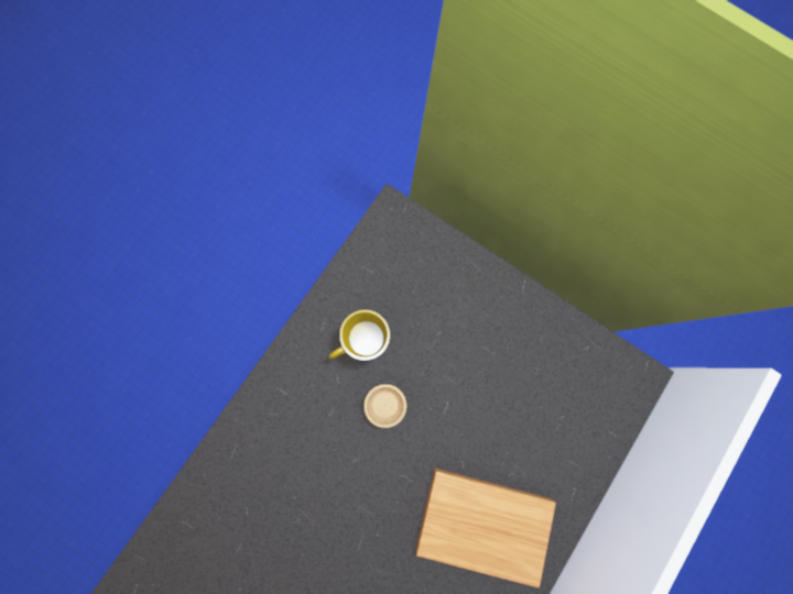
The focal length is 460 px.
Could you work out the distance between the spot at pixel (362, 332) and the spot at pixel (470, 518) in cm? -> Roughly 44.8 centimeters.
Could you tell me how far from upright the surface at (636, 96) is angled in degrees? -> Roughly 0°.
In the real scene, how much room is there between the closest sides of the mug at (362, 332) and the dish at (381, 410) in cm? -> Roughly 6.4 centimeters.
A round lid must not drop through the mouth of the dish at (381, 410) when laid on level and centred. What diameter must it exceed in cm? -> Roughly 7.9 centimeters.
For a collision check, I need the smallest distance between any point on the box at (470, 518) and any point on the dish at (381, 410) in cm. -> Roughly 12.8 centimeters.
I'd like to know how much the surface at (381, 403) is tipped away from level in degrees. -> Roughly 0°.
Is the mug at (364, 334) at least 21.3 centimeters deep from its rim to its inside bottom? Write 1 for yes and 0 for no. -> 0
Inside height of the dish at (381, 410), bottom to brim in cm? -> Roughly 3.0 centimeters.
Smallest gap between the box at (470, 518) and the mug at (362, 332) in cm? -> Roughly 27.4 centimeters.
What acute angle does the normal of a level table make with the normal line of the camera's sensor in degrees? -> Roughly 9°.
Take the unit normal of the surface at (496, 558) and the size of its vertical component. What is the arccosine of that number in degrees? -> Roughly 0°.
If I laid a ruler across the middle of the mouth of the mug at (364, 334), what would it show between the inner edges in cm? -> Roughly 9.1 centimeters.
